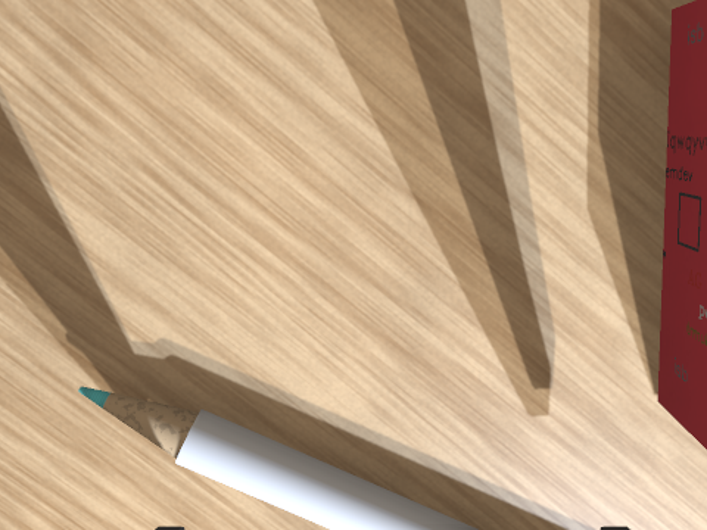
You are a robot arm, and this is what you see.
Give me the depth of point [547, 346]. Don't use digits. One hundred seventeen millimetres
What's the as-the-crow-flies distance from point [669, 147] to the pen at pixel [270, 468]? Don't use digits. Eighty-six millimetres
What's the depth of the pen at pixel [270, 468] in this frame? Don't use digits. One hundred thirteen millimetres
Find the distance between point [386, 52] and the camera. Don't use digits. One hundred seven millimetres
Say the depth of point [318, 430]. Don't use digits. One hundred twenty-two millimetres
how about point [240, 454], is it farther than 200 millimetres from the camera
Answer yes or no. No
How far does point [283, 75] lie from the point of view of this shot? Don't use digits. One hundred eight millimetres
